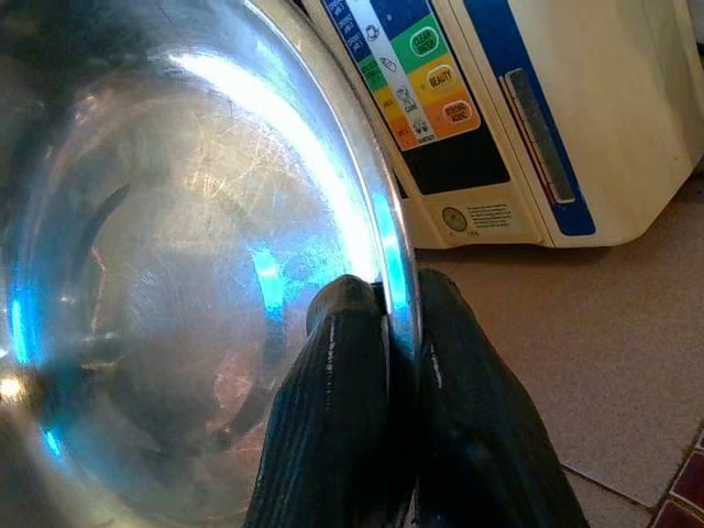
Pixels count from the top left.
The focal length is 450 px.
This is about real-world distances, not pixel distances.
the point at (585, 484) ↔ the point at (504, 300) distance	11.7 centimetres
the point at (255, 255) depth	12.1 centimetres
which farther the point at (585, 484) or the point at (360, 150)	the point at (585, 484)
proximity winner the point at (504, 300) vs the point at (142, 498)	the point at (142, 498)
